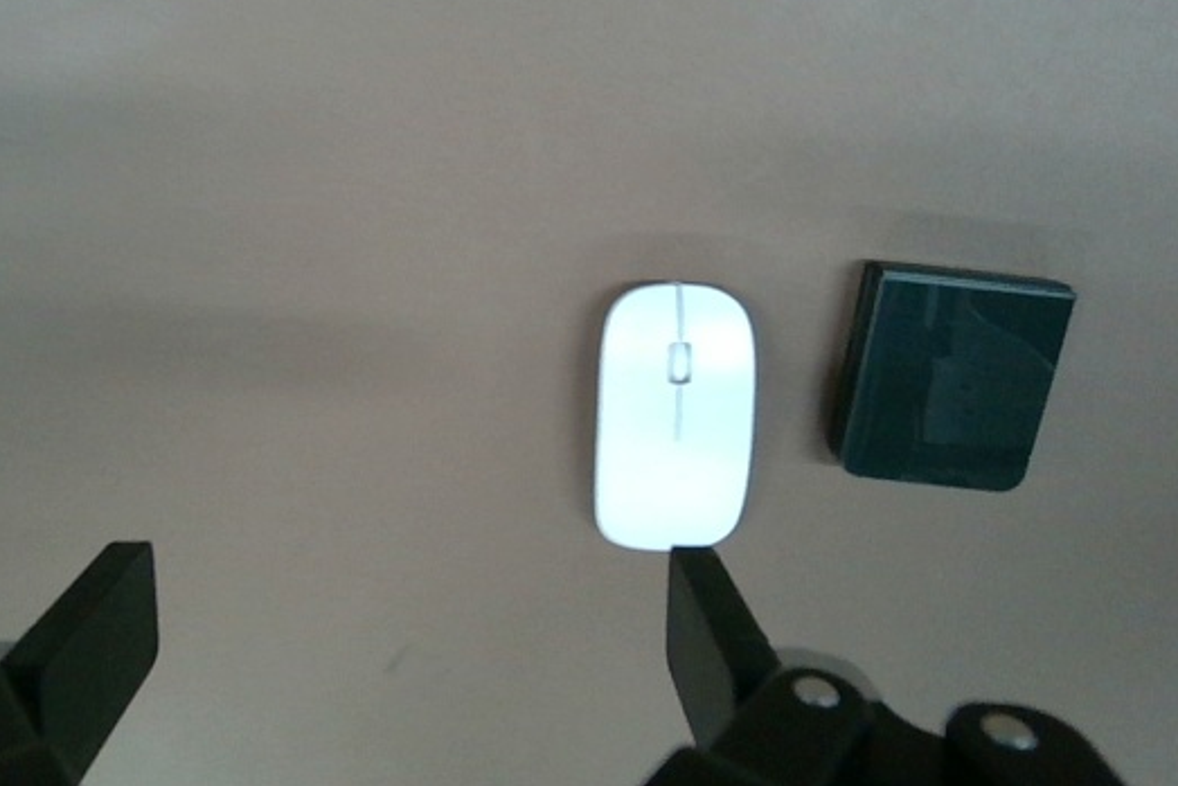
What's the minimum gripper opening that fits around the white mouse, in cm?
5.7 cm
